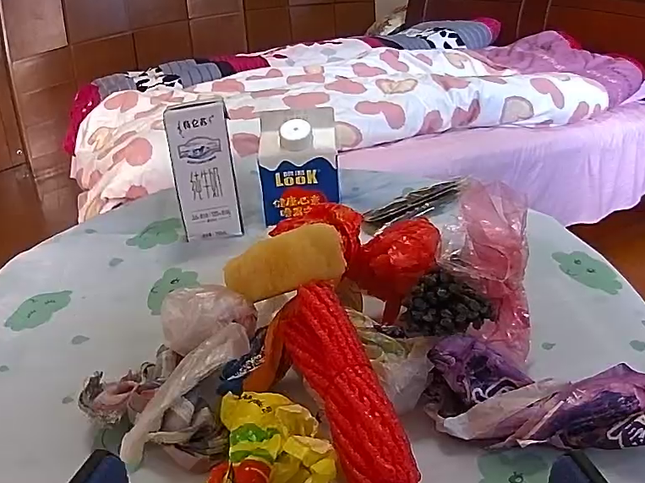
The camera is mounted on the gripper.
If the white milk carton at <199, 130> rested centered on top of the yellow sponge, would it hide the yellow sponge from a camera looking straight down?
Yes.
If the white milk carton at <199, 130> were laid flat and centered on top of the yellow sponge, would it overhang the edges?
Yes.
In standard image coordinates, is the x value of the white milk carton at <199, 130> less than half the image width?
Yes.
